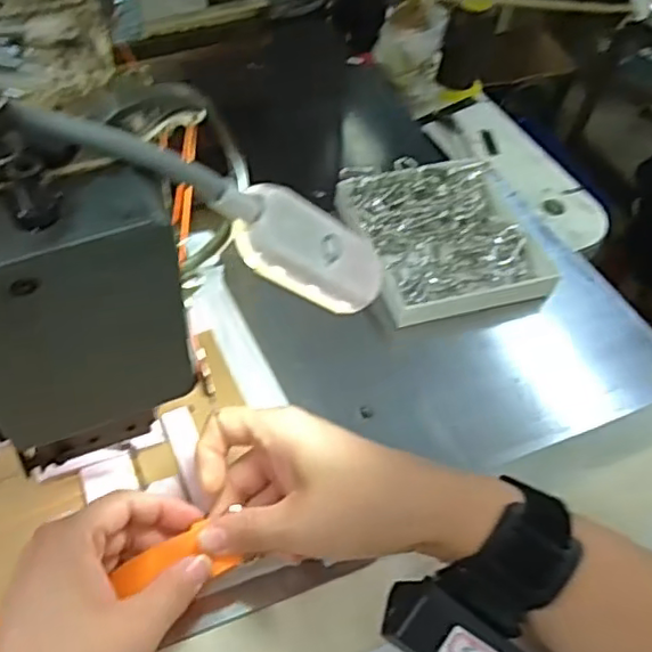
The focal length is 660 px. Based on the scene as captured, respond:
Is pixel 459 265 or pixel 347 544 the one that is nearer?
pixel 347 544

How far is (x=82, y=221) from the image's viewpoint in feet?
0.644

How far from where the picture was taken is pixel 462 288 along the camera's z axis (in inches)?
19.65

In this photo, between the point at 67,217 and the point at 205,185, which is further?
the point at 205,185

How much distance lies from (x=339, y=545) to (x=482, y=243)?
0.957 ft

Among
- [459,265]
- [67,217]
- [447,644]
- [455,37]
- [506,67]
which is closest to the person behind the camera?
[67,217]

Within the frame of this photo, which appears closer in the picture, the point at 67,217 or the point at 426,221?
the point at 67,217

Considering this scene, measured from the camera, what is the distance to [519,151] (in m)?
0.784

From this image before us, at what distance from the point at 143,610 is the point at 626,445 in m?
0.316

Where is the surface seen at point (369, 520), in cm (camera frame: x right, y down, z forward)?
(1.8, 8.9, 30.8)

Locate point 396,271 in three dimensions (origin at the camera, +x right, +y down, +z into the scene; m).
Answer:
(0.048, -0.040, 0.511)

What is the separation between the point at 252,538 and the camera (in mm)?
325

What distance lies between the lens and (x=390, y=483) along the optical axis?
31.0 centimetres

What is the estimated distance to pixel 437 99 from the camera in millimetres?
814

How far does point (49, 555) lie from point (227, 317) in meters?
0.223

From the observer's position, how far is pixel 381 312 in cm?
49.5

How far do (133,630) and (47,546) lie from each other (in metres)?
0.054

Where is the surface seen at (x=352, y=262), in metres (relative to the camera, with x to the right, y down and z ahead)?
(0.009, -0.026, 0.277)

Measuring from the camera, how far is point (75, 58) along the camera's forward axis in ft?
0.796

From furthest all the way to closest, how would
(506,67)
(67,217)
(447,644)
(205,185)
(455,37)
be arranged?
1. (506,67)
2. (455,37)
3. (447,644)
4. (205,185)
5. (67,217)

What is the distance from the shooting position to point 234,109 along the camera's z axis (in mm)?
673

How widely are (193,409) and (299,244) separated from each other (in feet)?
0.670

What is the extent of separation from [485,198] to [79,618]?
1.396 ft
